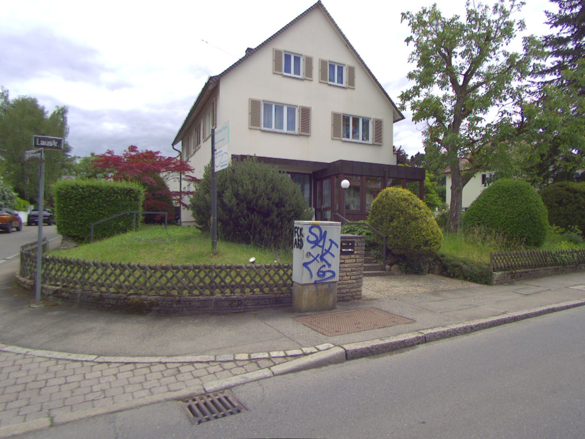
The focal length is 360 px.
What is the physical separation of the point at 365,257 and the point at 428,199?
24.3 meters

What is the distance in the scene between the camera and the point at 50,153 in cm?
4234

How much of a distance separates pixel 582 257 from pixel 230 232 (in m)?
11.7

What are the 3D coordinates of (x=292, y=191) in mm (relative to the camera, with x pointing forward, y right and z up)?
(8643, -5, 640)

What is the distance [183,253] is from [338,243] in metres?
3.03

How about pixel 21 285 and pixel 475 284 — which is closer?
pixel 21 285

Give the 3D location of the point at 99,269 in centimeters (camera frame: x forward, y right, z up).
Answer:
(656, -357, -89)

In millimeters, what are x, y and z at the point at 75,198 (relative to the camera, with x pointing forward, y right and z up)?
(12838, -7823, 725)

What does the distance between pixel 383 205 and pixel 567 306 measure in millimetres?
4594

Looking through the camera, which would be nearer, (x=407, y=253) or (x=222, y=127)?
(x=222, y=127)

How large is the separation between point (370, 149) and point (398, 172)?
3.16 m

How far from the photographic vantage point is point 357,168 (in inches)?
654

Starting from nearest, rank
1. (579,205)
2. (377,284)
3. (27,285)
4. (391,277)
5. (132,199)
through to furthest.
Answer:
(27,285)
(377,284)
(391,277)
(132,199)
(579,205)

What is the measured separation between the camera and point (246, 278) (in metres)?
6.07

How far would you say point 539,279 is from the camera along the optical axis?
940cm

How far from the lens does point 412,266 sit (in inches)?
394

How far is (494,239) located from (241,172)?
27.8 feet

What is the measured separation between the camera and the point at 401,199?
9681mm

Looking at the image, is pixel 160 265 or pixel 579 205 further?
pixel 579 205

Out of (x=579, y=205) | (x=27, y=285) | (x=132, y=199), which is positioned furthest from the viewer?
(x=579, y=205)

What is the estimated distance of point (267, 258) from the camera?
7258mm

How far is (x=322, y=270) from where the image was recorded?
19.8 feet

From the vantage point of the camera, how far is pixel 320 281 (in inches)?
238
